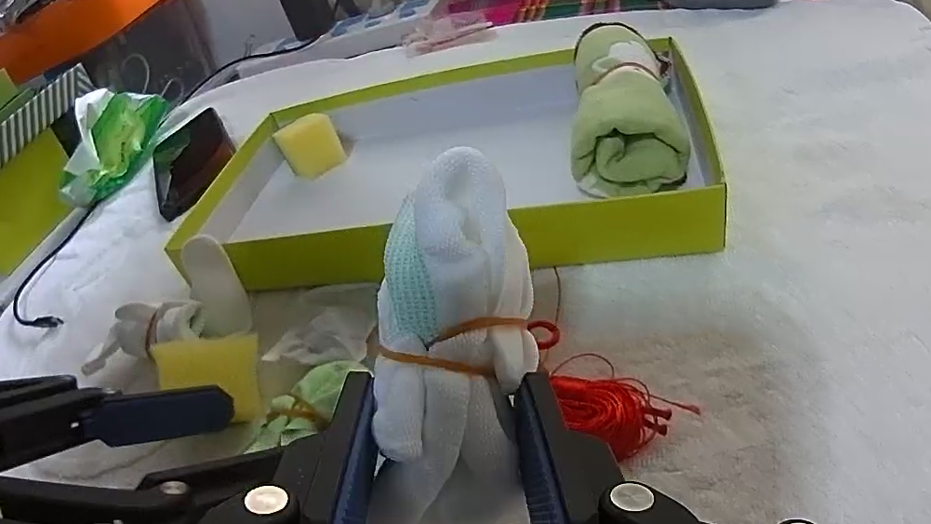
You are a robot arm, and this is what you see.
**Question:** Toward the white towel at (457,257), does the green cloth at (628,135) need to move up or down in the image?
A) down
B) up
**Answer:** A

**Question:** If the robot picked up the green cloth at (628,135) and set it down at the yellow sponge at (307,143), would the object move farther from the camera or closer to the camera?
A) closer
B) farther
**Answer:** B

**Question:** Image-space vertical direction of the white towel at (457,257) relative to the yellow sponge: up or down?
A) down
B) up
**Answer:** A

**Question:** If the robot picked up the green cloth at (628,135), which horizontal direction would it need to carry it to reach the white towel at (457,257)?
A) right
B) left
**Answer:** B

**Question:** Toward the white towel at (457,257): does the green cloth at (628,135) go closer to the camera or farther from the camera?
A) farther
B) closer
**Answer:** B

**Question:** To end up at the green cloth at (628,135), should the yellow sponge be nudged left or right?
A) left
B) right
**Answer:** B

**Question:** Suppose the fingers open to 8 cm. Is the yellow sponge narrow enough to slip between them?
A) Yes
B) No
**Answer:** A

